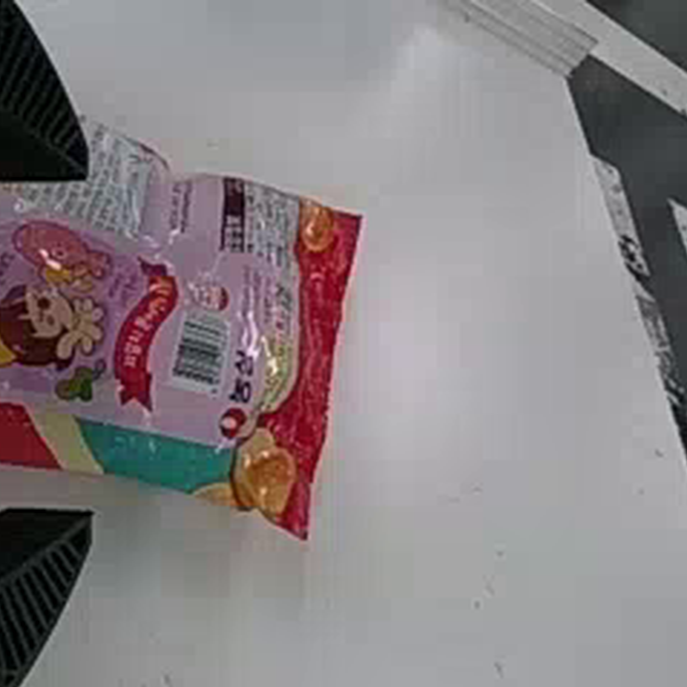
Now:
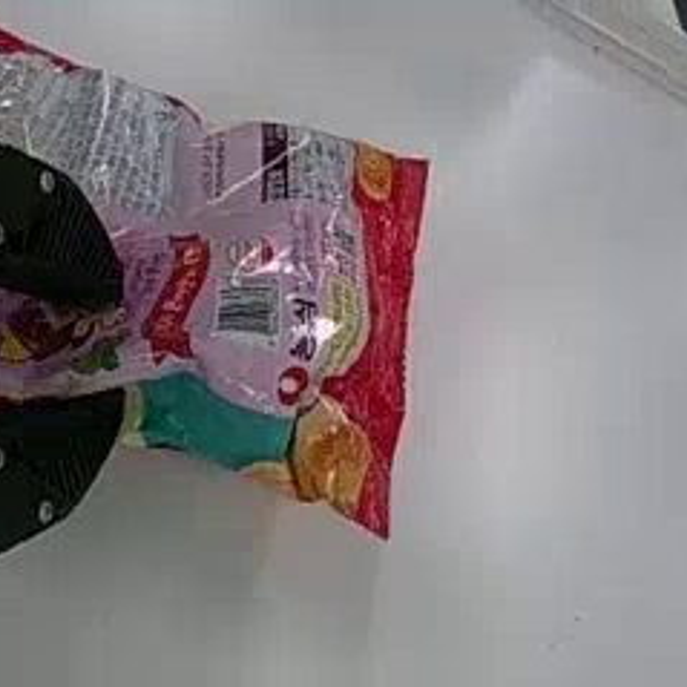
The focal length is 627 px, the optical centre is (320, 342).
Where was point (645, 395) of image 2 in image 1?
[518, 317]
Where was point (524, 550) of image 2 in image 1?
[434, 442]
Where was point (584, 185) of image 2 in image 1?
[463, 145]
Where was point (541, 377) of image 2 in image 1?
[438, 310]
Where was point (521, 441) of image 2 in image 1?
[426, 361]
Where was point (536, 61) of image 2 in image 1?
[415, 33]
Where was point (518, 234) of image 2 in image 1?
[412, 193]
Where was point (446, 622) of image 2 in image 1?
[383, 498]
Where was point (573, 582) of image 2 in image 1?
[471, 462]
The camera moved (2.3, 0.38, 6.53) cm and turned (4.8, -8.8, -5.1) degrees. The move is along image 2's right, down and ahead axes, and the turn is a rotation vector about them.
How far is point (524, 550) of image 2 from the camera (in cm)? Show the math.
Match in image 1: (434, 442)
Lens distortion: small
With the camera's turn undone = (434, 442) rotated by (-4.8, 8.8, 5.1) degrees = (528, 517)
Shift in y = 517 − 550 = -33 px
Pixels from centre = 517 − 342 = 175 px
Depth = (focal length × move down − pixels from centre × move ahead) / shift = (627 × 0.38 − 175 × 6.53) / (-33) = (238.26 − 1142.75) / (-33) = -904.49 / (-33) = 27.4 cm
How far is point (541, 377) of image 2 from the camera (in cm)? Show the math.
Match in image 1: (438, 310)
Lens distortion: small
With the camera's turn undone = (438, 310) rotated by (-4.8, 8.8, 5.1) degrees = (542, 378)
Shift in x = 542 − 541 = 1 px, too small to triangulate
Depth by eye ≈ 31.9 cm
